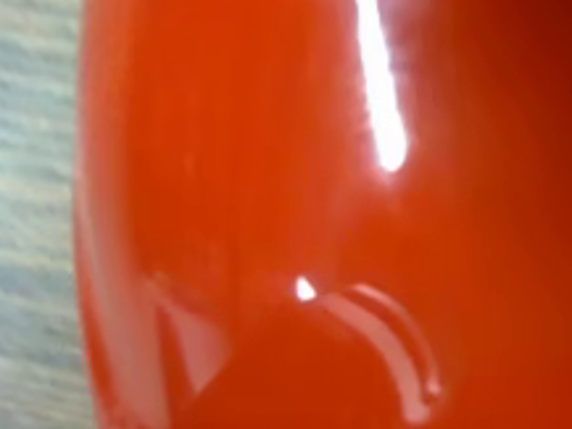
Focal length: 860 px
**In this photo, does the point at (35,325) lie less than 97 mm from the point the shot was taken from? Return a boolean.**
False

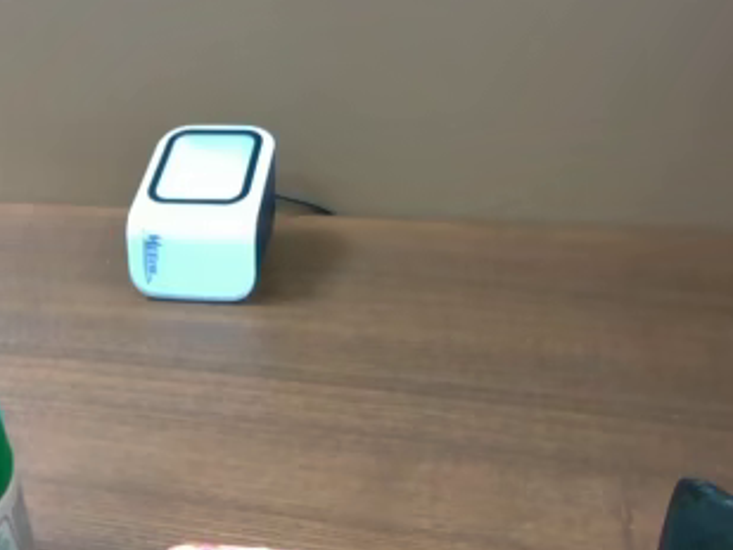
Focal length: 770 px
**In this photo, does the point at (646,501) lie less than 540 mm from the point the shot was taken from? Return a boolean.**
True

